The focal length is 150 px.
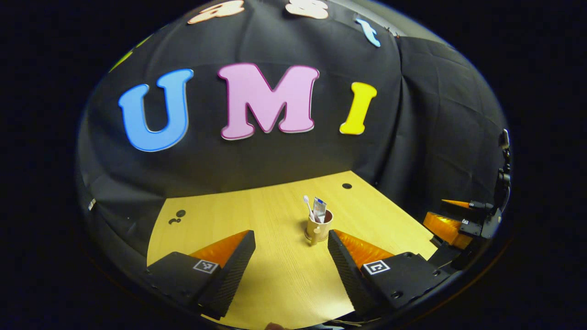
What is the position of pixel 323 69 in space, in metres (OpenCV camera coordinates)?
(0.117, -0.432, 0.433)

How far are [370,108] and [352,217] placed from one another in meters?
0.593

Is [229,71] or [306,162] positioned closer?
[229,71]

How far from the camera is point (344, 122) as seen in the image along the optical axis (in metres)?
0.616

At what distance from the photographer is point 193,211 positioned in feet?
1.721

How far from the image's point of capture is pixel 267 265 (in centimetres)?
34.7

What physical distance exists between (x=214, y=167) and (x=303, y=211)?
0.422m

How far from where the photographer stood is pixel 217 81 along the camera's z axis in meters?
0.342

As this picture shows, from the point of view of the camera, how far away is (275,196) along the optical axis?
67.6 cm

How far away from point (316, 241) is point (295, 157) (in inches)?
15.94

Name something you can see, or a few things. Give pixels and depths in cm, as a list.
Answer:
- cup [318,227]: 38.9 cm
- table [275,275]: 31.4 cm

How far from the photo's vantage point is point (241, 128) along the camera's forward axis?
0.479 metres

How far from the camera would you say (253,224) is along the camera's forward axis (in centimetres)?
51.0

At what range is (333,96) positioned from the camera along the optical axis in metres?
0.520

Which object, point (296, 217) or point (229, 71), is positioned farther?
point (296, 217)

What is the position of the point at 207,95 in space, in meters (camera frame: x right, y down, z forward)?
(-0.273, -0.268, 0.360)

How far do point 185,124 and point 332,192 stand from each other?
28.14 inches

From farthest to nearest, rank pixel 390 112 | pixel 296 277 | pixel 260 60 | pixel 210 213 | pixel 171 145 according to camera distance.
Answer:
1. pixel 390 112
2. pixel 210 213
3. pixel 171 145
4. pixel 260 60
5. pixel 296 277
